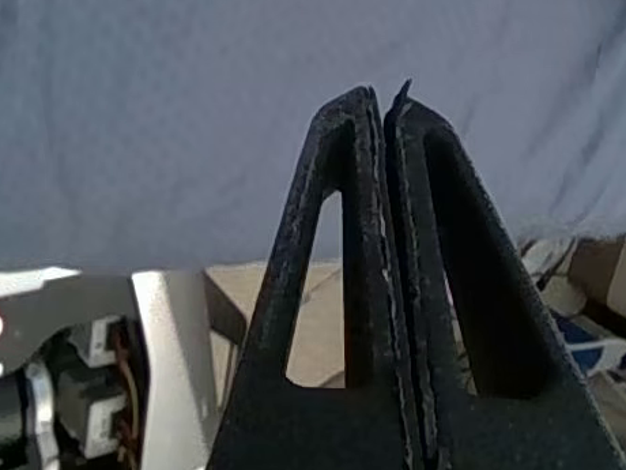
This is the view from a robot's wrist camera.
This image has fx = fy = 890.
How far away from the viewer does point (574,41) sit?
Answer: 43.5 centimeters.
depth from camera for point (592,123)
Answer: That's 48.8 centimeters.
How much is the distance from point (223,10) to point (531,225)?
Answer: About 28.9 centimeters apart.
Point (531,225) — depth?
Answer: It's roughly 52.5 centimeters from the lens.
How far does point (304,34) lie from the point of view of this shot?
Answer: I'd estimate 32.3 centimeters.
